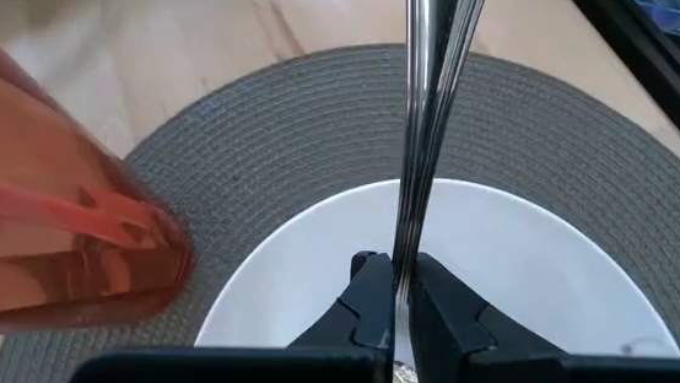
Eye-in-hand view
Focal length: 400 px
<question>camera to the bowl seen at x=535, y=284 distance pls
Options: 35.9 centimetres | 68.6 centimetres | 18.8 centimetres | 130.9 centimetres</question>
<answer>18.8 centimetres</answer>
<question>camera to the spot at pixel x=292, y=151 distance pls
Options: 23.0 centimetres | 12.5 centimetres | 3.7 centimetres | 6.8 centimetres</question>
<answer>23.0 centimetres</answer>
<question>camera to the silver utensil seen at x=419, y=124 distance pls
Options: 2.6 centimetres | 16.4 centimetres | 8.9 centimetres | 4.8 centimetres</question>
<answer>8.9 centimetres</answer>
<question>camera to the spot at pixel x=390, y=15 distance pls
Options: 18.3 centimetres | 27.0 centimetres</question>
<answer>27.0 centimetres</answer>
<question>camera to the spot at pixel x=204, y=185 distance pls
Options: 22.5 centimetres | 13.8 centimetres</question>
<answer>22.5 centimetres</answer>
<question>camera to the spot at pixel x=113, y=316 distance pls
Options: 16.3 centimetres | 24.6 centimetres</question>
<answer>16.3 centimetres</answer>
